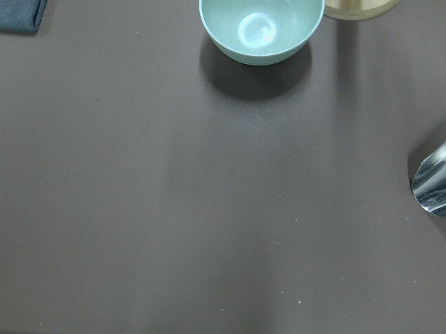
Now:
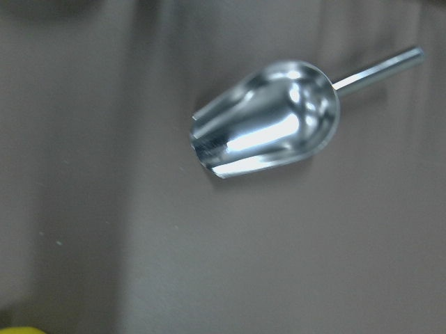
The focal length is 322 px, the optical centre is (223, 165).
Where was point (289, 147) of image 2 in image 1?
out of view
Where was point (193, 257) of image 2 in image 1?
[436, 313]
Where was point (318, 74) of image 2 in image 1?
out of view
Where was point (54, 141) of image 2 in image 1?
[283, 200]
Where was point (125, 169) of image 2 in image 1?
[351, 222]
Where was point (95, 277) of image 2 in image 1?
out of view
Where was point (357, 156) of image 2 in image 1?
out of view
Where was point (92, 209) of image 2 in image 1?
[325, 263]
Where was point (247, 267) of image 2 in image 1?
out of view
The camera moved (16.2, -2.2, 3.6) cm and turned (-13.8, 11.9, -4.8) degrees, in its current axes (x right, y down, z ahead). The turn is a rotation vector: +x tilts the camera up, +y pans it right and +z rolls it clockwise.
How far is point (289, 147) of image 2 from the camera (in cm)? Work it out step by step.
Match in image 1: out of view, so can't triangulate
Estimated depth ≈ 32.6 cm
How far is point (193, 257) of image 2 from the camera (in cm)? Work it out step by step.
Match in image 1: (436, 313)
Lens distortion: small
With the camera's turn undone = (436, 313) rotated by (13.8, -11.9, 4.8) degrees = (331, 229)
Parallax in x = 331 − 193 = 138 px
Pixels from centre = 331 − 223 = 108 px
Depth = (focal length × move right − pixels from centre × move ahead) ÷ parallax = (322 × 16.2 − 108 × 3.6) ÷ 138 = (5216.4 − 388.8) ÷ 138 = 4827.6 ÷ 138 = 35.0 cm
